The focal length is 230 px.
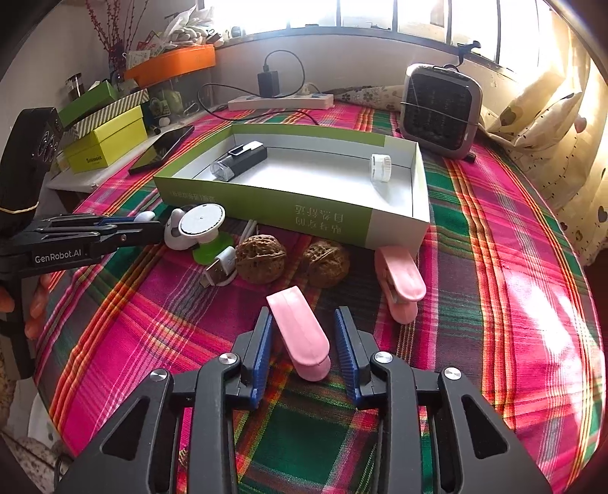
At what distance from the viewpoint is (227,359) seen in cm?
7.7

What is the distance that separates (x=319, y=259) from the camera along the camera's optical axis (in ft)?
0.424

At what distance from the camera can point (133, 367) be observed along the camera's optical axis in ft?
0.348

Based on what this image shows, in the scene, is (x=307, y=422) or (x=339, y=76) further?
(x=339, y=76)

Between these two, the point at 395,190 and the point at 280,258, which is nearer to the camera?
the point at 280,258

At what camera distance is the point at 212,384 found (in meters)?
0.063

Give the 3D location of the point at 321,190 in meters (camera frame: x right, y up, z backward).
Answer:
(0.018, 0.060, -0.210)

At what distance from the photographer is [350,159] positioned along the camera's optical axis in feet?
0.826

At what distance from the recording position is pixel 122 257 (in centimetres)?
17.0

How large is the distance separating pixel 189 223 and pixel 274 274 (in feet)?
0.222

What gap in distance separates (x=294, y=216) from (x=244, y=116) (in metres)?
0.409

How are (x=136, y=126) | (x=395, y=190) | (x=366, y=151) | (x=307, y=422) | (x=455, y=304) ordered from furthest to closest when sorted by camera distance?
(x=136, y=126) > (x=366, y=151) > (x=395, y=190) > (x=455, y=304) > (x=307, y=422)

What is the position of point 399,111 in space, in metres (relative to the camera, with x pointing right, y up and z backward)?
(0.228, 0.335, -0.436)

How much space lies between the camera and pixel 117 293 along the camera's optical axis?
0.470ft

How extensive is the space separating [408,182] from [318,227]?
0.128 meters

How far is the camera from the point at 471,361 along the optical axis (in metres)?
0.101

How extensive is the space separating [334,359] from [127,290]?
160mm
